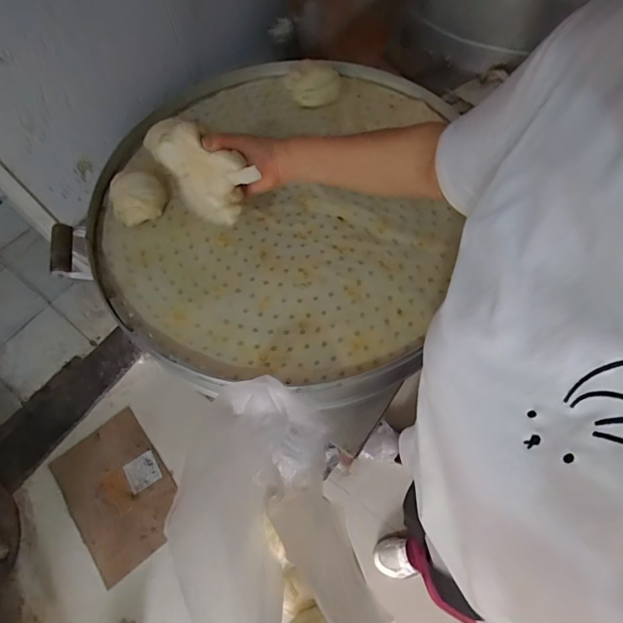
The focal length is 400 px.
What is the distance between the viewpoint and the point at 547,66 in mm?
244

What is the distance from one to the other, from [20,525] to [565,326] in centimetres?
157.3

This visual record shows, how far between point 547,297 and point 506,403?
66 mm

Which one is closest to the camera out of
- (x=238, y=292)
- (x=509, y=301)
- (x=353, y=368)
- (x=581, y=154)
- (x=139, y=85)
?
(x=581, y=154)

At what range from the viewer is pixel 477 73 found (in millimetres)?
758

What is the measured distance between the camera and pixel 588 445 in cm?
19.4

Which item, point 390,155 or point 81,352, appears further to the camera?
point 81,352

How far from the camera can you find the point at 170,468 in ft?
4.20

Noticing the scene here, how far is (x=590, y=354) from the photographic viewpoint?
19.7cm

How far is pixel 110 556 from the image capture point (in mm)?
1164

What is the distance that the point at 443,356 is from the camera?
0.911ft

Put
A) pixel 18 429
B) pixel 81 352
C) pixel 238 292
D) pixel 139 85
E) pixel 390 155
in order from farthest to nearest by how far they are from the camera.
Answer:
pixel 81 352, pixel 18 429, pixel 139 85, pixel 238 292, pixel 390 155

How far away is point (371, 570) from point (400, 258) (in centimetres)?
94.4

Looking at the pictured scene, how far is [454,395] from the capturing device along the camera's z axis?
26.4 centimetres

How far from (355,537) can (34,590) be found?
0.94 m

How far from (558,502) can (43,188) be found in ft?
2.87

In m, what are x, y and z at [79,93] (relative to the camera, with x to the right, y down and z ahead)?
(-0.463, -0.435, 0.799)

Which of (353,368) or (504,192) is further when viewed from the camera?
(353,368)

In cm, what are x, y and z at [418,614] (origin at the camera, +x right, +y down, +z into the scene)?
(29.4, 83.0, 109.7)

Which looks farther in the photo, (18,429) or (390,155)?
(18,429)

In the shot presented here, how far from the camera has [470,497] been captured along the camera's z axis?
0.27 metres

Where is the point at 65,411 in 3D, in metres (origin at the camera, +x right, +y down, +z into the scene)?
(-0.840, 0.342, 1.368)

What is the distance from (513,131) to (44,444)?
5.099 feet
